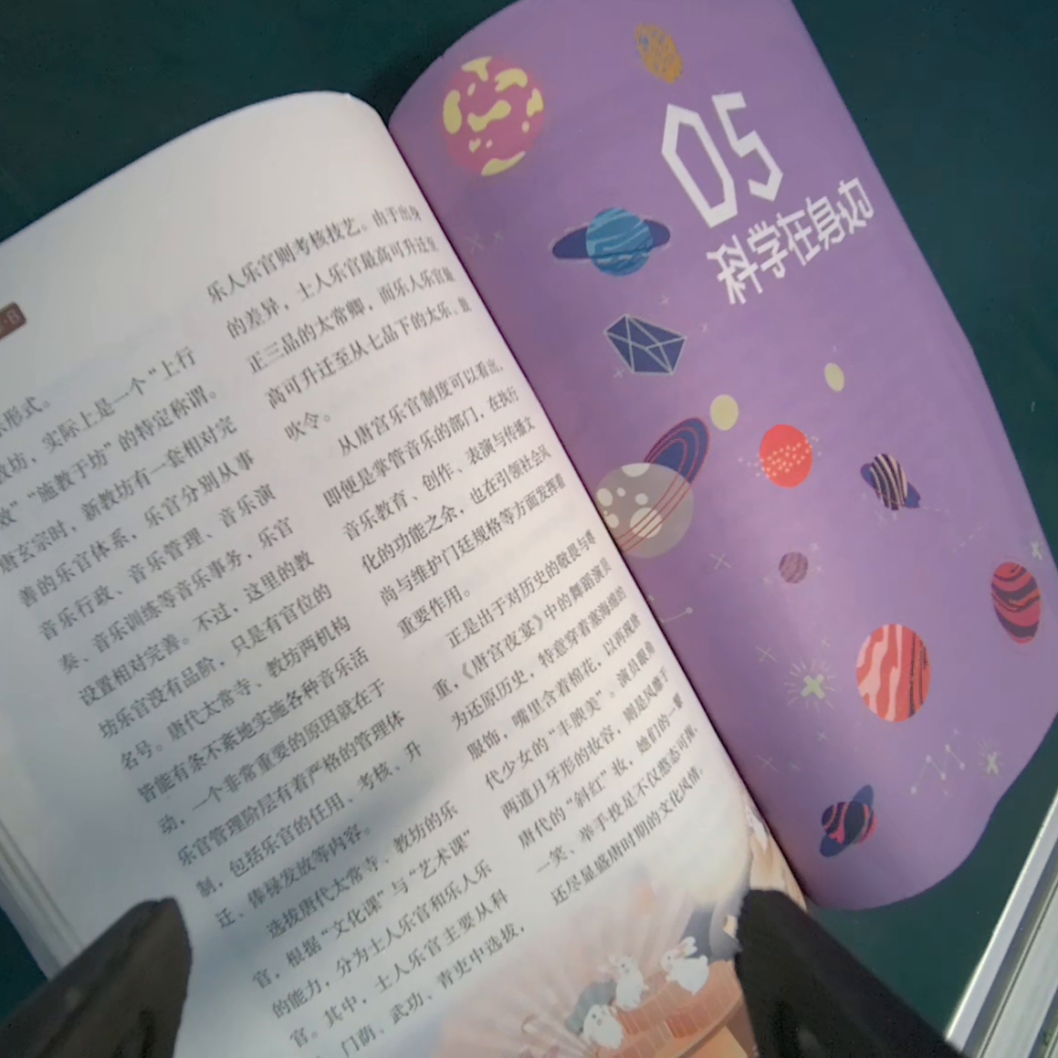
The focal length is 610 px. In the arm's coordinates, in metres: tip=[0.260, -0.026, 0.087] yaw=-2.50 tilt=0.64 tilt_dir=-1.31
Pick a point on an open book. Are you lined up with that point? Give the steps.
Open book: at (261, 532)
Where the gripper would land if lowered straight down: (407, 781)
Error right in the image ≈ -0.034 m
Error up in the image ≈ 0.054 m
Image right, in the arm's axes = (cos(yaw), sin(yaw)) = (cos(-2.50), sin(-2.50)) = (-0.801, -0.598)
Image up, in the arm's axes = (-sin(yaw), cos(yaw)) = (0.598, -0.801)
Move = error right × image right + error up × image up = -0.034 × (-0.801, -0.598) + 0.054 × (0.598, -0.801) = (0.060, -0.023) m
New position = tip + move = (0.260, -0.026) + (0.060, -0.023) = (0.320, -0.049) m
Length of the move = √(0.060² + (-0.023)²) = 0.064 m
Lined up (within 0.02 m)? 0.064 ≥ 0.02, so no
